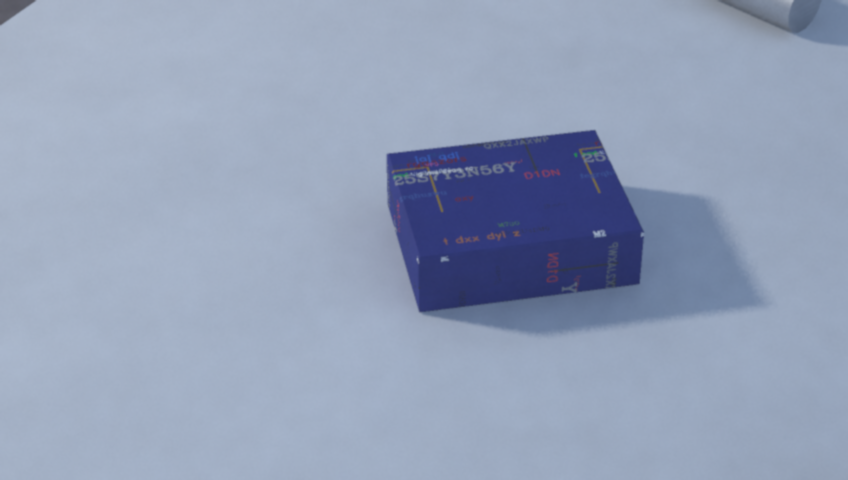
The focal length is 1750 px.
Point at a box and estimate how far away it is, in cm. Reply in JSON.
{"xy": [512, 220], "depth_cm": 66.4}
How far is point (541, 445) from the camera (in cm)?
60.6
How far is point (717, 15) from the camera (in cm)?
83.6
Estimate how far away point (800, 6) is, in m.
0.813
